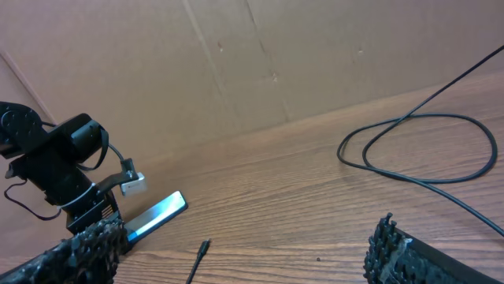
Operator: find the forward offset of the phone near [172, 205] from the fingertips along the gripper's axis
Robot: 0.328 m more.
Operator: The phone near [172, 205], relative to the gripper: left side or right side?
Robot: Left, as far as I can tell.
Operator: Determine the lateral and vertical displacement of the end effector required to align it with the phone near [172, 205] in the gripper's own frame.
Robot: The gripper should go 0.154 m to the left and 0.251 m down.
